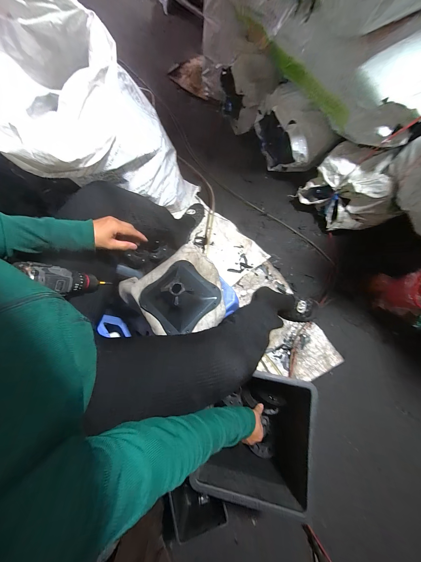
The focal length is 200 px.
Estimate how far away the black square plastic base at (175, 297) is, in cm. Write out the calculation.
Opposite edges: (167, 334), (216, 285)
Physical span ≈ 18.7 cm
Apparent span = √((216 - 167)² + (334 - 285)²) = 69 px
Distance = focal length · physical span / apparent span = 200 · 18.7 / 69 = 54.2 cm
